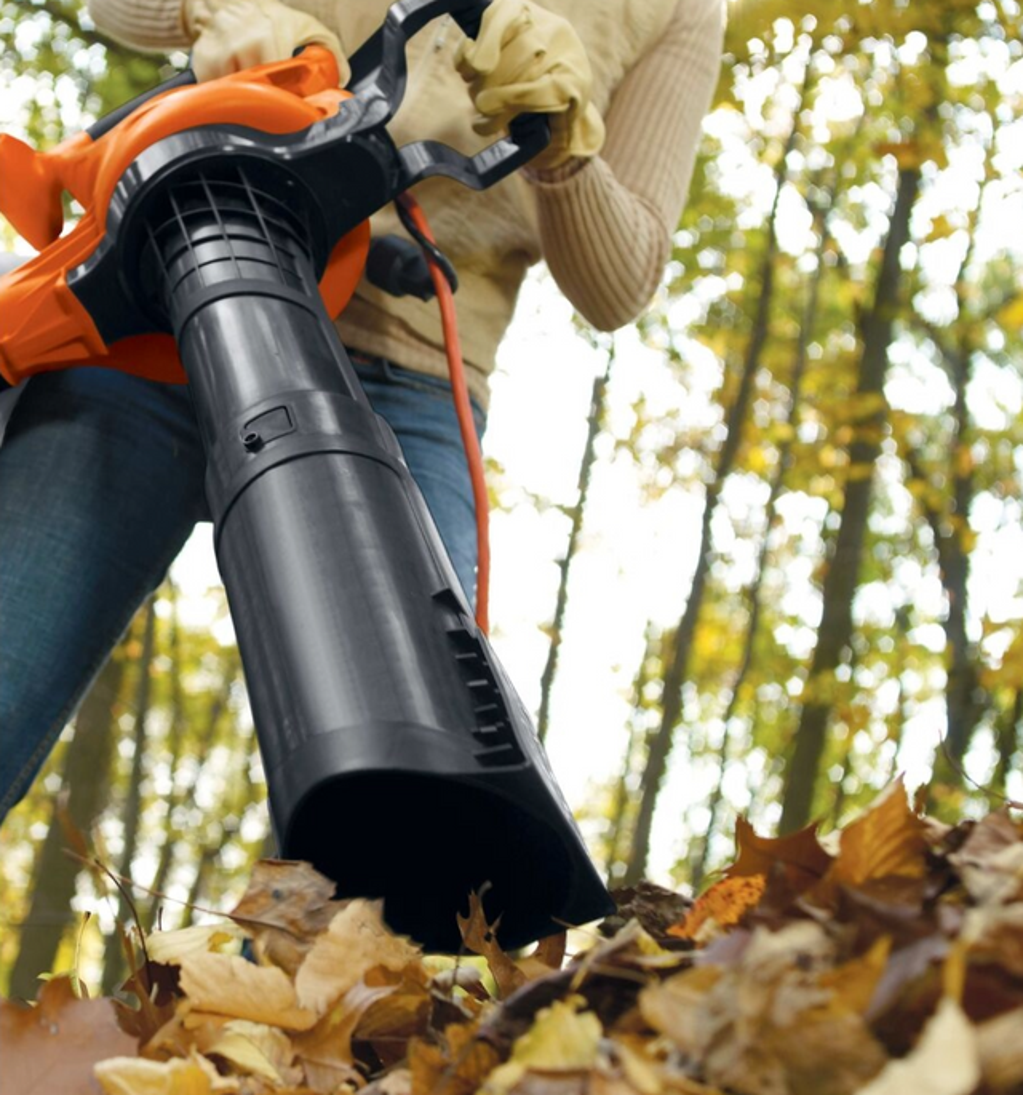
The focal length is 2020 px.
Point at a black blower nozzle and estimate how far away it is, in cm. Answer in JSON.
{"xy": [354, 600], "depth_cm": 112.3}
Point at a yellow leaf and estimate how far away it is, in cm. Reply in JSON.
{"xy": [243, 991], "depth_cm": 101.3}
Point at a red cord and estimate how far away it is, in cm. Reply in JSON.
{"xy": [462, 414], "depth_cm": 156.3}
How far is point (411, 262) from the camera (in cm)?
163.9
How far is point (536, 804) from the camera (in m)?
1.091
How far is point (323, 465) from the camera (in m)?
1.201
